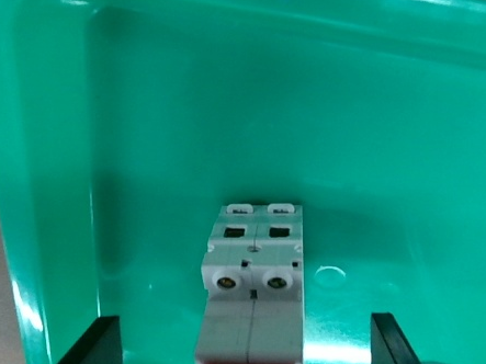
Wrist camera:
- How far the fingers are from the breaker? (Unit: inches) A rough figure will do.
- 1 inch
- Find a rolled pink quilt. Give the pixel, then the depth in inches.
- The camera can't see the rolled pink quilt from here.
